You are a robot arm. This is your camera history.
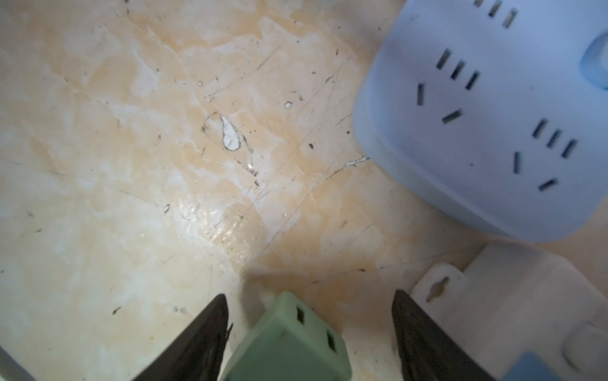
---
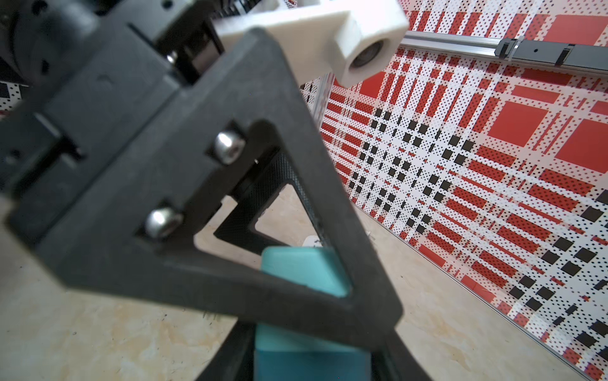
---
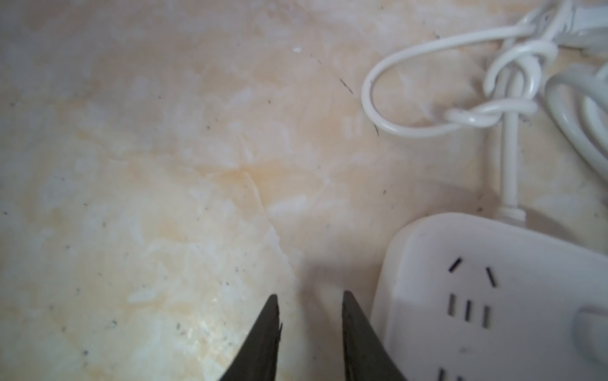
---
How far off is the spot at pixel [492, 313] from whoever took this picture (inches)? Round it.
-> 3 inches
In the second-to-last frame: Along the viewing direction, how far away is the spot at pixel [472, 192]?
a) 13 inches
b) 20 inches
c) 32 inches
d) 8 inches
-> b)
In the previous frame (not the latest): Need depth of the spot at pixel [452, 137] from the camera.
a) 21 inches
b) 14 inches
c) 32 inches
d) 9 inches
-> a)
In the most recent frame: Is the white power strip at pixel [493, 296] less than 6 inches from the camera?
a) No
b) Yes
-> b)
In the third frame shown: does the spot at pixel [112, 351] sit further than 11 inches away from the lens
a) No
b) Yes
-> a)
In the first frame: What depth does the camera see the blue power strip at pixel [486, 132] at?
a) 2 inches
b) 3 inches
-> b)
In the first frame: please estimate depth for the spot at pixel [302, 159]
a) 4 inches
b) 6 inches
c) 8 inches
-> a)
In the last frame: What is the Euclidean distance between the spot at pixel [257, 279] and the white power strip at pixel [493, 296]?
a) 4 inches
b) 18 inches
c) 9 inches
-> a)
